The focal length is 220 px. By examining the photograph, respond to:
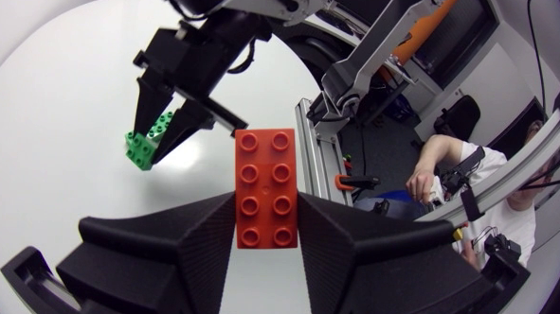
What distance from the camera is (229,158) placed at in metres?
0.363

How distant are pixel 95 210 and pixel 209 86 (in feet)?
0.779

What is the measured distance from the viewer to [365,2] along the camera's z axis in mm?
1383

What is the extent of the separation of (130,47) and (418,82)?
10.730ft

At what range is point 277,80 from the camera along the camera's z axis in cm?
54.8

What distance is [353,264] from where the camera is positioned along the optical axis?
40 millimetres

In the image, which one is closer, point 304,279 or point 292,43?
point 304,279

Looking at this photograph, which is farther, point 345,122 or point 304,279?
point 345,122

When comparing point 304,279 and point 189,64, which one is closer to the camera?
point 189,64

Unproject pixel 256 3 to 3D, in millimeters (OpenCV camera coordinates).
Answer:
(-20, -142, 161)

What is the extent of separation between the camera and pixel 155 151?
0.206 m

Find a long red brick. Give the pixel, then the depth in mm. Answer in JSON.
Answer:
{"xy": [266, 186], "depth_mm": 112}

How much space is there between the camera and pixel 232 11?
0.171m

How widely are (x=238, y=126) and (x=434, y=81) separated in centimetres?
345.6

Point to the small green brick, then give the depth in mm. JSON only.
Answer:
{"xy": [141, 148], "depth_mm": 202}

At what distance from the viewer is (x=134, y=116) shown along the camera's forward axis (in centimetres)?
30.8

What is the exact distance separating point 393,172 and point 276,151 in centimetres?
214.0

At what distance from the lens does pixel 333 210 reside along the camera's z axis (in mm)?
73

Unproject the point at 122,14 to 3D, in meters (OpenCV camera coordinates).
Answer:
(-0.483, -0.434, 0.420)
